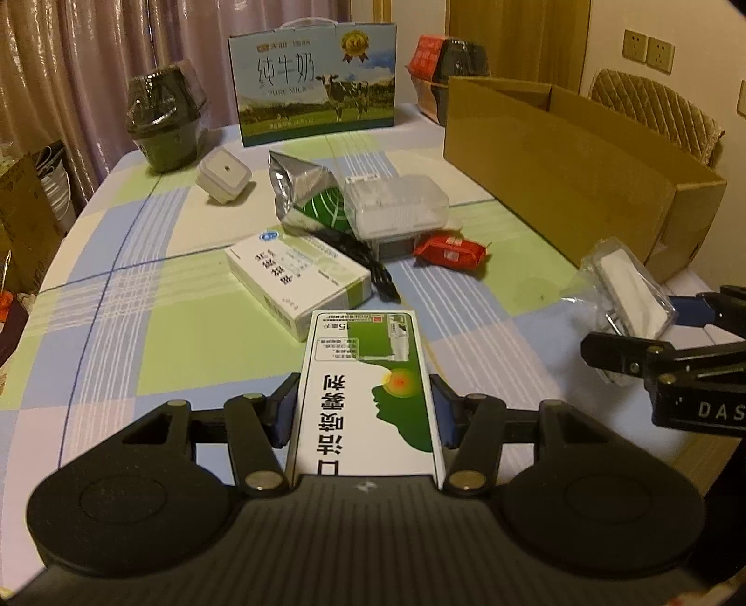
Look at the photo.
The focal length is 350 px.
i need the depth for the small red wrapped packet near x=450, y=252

About 29.0 cm from the camera.

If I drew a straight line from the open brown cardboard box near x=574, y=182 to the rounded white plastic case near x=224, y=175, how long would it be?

Just about 38.1 cm.

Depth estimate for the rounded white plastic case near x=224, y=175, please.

It's about 37.6 cm away.

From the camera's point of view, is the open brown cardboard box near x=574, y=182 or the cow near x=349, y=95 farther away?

The cow sits farther back.

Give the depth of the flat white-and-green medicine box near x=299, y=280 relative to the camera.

Looks like 25.9 cm.

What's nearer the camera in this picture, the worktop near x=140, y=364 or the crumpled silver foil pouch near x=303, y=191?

The worktop is closer.

